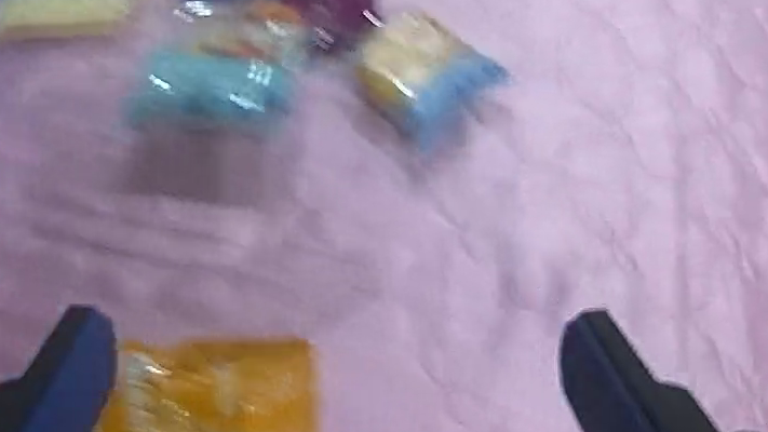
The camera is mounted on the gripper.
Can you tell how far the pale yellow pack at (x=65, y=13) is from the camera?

About 13.3 inches

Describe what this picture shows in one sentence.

A blurry view from above shows several colourful shiny packets scattered on a wrinkled pink cloth, with dark gripper fingers at the lower edges.

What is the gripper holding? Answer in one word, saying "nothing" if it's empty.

Nothing

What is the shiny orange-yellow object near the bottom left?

A glossy packet

